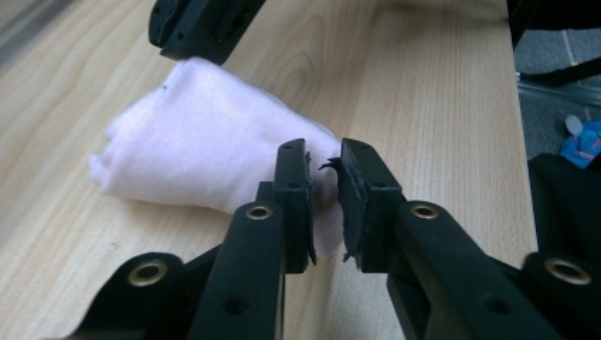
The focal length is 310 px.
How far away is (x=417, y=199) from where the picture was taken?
13.2 cm

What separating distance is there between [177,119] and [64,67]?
0.376ft

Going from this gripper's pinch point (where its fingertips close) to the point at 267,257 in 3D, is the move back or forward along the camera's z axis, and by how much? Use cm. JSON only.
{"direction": "back", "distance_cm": 5.4}

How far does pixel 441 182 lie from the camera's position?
0.136 m

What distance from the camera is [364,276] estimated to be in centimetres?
11.5

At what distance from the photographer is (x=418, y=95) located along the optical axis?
0.162 m

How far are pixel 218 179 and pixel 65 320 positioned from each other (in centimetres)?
7.3

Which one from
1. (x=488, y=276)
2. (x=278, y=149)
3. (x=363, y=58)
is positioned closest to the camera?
(x=488, y=276)

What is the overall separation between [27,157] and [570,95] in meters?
1.304

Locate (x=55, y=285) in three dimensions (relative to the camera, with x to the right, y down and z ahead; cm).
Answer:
(-8.9, 4.2, 11.1)

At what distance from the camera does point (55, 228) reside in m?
0.122

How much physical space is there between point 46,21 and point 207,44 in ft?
0.479

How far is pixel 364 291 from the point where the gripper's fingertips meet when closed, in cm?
4.5

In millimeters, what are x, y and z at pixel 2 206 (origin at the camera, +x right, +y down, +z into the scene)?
(-124, 15, 127)

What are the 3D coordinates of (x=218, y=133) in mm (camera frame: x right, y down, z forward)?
(-29, -13, 109)

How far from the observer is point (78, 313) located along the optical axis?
10.7 cm

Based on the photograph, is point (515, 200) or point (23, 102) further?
point (23, 102)

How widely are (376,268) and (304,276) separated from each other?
4.1 cm

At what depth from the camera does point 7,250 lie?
0.118 m

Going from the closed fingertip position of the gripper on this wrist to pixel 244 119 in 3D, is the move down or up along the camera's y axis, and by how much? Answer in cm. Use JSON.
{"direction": "up", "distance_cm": 1.9}

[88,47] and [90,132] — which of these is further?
[88,47]

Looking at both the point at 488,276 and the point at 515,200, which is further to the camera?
the point at 515,200

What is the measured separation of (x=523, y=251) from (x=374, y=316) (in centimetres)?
6.6

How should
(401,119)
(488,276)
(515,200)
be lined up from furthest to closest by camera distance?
(401,119) > (515,200) > (488,276)

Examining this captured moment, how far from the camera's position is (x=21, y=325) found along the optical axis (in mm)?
105

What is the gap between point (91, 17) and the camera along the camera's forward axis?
19.0cm

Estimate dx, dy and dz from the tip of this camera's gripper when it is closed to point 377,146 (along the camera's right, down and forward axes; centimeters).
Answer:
(2.6, -1.3, 3.3)
